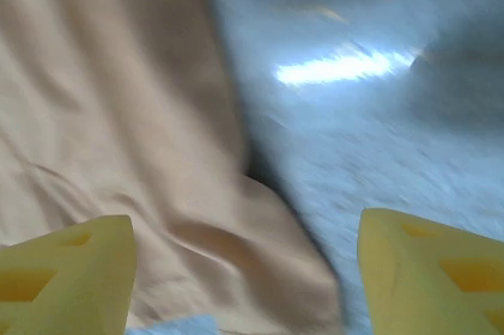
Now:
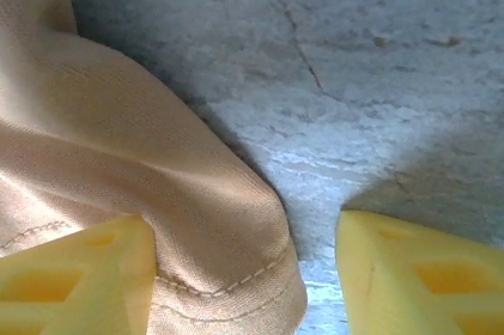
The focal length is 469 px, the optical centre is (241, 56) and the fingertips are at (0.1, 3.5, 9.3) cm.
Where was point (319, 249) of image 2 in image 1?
[362, 320]
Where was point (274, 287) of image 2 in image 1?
out of view
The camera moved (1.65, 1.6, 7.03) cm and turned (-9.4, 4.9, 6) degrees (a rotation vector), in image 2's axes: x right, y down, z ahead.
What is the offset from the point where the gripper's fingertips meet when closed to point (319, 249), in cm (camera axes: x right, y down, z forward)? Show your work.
Match in image 1: (362, 320)
Lens distortion: small
Corrected for the turn = (362, 320) rotated by (9.4, -4.9, -6) degrees = (334, 212)
Parallax in y = 212 − 249 = -37 px
Pixels from centre = 212 − 56 = 156 px
Depth = (focal length × move down − pixels from centre × move ahead) / parallax = (469 × 1.6 − 156 × 7.03) / (-37) = (750.4 − 1096.68) / (-37) = -346.28 / (-37) = 9.4 cm
Right of the camera = (x − centre x) × depth / focal length = (319 − 241) × 9.4 / 469 = 1.6 cm
Down from the camera = (y − centre y) × depth / focal length = (249 − 56) × 9.4 / 469 = 3.9 cm
Offset = (right, down, depth) − fingertips = (1.6, 3.9, 9.4) − (0.1, 3.5, 9.3) = (1.5, 0.4, 0.1) cm
Is that point where the fingertips would close? yes
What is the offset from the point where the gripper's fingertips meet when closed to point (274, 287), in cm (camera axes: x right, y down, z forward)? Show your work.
Match in image 1: out of view, so can't triangulate
Depth ≈ 9.5 cm
Right of the camera = (x − centre x) × depth / focal length = (274 − 241) × 9.5 / 469 = 0.7 cm
Down from the camera = (y − centre y) × depth / focal length = (287 − 56) × 9.5 / 469 = 4.7 cm
Offset = (right, down, depth) − fingertips = (0.7, 4.7, 9.5) − (0.1, 3.5, 9.3) = (0.6, 1.2, 0.2) cm
Is that point where the fingertips would close? maybe
